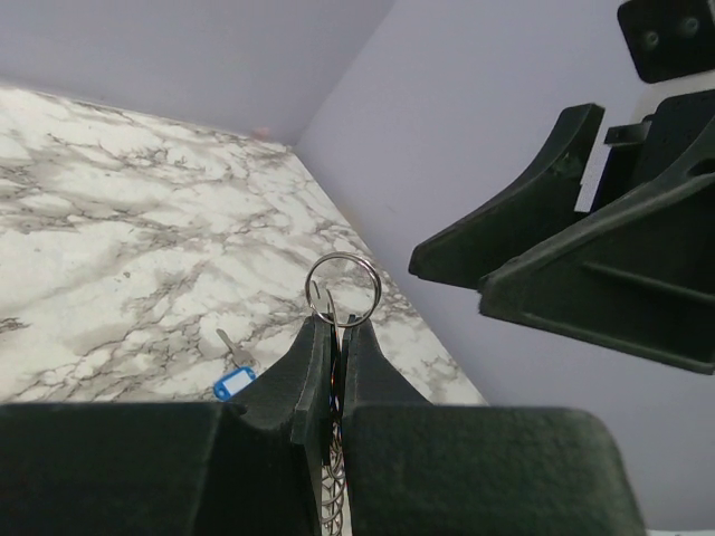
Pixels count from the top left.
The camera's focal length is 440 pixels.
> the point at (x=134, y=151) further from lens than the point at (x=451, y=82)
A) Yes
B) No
B
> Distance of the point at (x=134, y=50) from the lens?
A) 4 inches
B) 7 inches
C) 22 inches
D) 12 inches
C
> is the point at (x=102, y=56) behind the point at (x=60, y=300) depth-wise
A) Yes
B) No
A
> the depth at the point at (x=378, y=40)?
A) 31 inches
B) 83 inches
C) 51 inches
A
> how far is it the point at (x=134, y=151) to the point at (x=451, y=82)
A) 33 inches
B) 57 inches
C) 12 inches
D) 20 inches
D
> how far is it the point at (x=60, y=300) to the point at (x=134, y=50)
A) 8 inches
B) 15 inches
B
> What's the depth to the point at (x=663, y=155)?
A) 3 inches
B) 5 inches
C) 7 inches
C
